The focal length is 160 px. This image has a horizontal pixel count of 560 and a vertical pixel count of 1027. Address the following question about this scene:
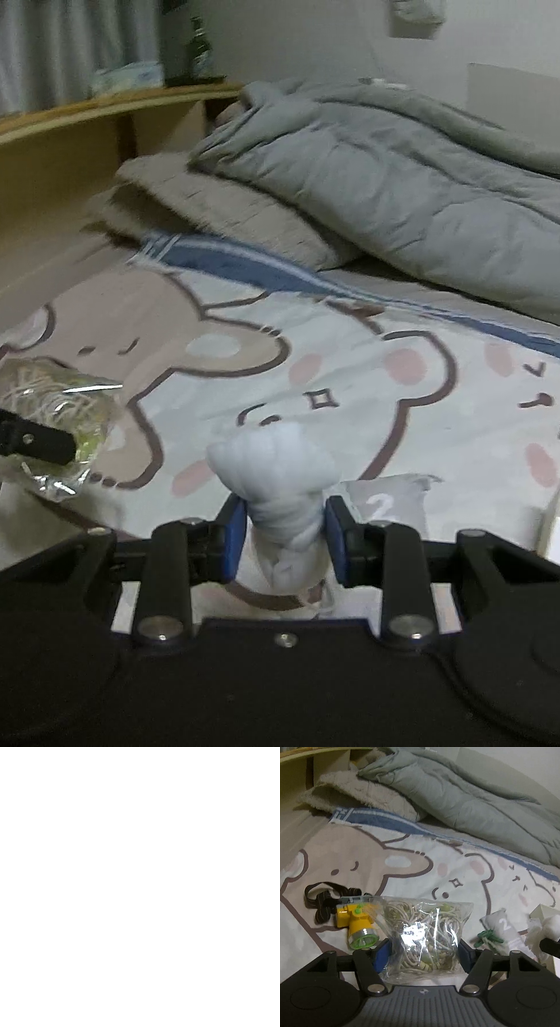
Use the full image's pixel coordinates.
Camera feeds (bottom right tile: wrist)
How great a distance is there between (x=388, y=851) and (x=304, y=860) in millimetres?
219

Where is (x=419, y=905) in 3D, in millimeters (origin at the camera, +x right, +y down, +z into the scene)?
(-1, 18, 153)

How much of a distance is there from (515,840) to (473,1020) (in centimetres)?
74.6

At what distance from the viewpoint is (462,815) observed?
23.08 inches

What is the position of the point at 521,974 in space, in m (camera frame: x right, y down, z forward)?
(0.049, 0.040, 0.057)

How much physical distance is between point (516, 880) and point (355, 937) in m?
0.469

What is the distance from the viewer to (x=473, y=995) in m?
0.051

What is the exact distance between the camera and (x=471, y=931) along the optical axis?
1.000 feet

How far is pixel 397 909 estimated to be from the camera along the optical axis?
0.150 metres

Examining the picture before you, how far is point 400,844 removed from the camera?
445 millimetres

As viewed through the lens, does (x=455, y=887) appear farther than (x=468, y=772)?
No

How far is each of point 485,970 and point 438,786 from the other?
0.639 meters

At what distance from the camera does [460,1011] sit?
0.042 m

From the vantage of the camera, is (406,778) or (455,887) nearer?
(455,887)

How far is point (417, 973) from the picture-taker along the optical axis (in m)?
0.122

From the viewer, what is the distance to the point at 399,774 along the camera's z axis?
0.460 metres

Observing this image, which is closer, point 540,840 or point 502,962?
point 502,962

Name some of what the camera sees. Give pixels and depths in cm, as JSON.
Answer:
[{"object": "yellow headlamp", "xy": [355, 925], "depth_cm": 23.0}]
